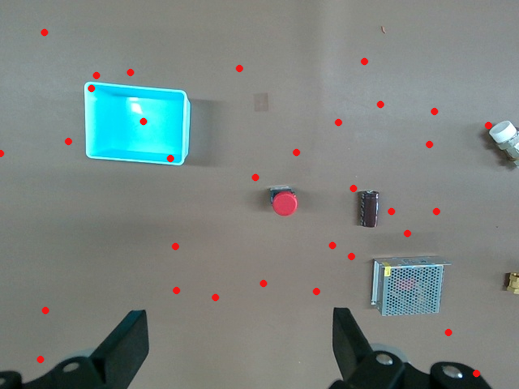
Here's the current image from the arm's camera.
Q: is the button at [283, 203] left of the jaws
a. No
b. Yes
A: a. No
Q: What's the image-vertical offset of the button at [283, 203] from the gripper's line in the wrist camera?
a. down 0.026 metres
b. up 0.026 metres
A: b. up 0.026 metres
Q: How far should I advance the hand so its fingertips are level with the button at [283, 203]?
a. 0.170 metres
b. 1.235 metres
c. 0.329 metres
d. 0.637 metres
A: c. 0.329 metres
